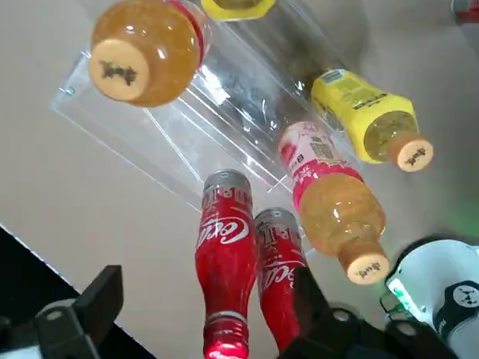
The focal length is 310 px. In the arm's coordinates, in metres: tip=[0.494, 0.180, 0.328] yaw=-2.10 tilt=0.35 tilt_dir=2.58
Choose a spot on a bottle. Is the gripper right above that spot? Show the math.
Bottle: at (150, 41)
Spot straight below the gripper: (226, 104)
Error right in the image ≈ -0.032 m
Error up in the image ≈ 0.105 m
Image right, in the arm's axes = (cos(yaw), sin(yaw)) = (cos(-2.10), sin(-2.10)) = (-0.505, -0.863)
Image up, in the arm's axes = (-sin(yaw), cos(yaw)) = (0.863, -0.505)
Move = error right * image right + error up * image up = -0.032 * (-0.505, -0.863) + 0.105 * (0.863, -0.505) = (0.107, -0.025) m
Target = tip + move = (0.494, 0.180) + (0.107, -0.025) = (0.601, 0.155) m
Distance to move = sqrt(0.107^2 + (-0.025)^2) = 0.110 m
Lined up (within 0.02 m)? 0.110 >= 0.02, so no
